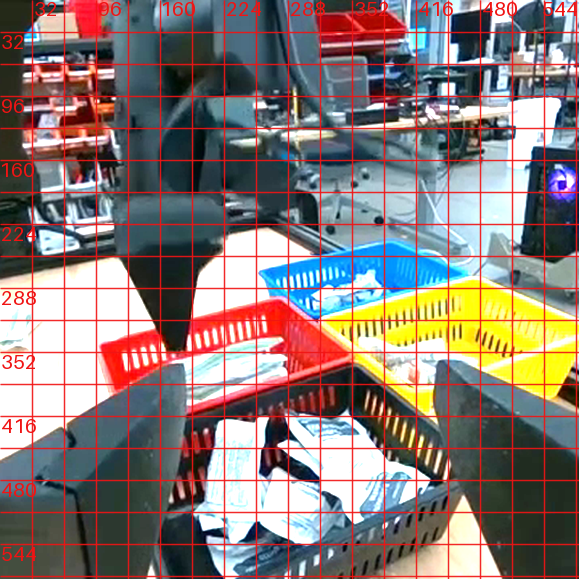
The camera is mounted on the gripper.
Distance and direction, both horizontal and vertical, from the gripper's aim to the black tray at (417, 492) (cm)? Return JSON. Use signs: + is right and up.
{"right_cm": 6.8, "up_cm": -12.6}
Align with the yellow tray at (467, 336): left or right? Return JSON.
{"value": "right"}
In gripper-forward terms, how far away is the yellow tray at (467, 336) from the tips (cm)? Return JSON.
{"value_cm": 29.7}
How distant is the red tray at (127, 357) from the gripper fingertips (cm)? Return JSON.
{"value_cm": 29.4}
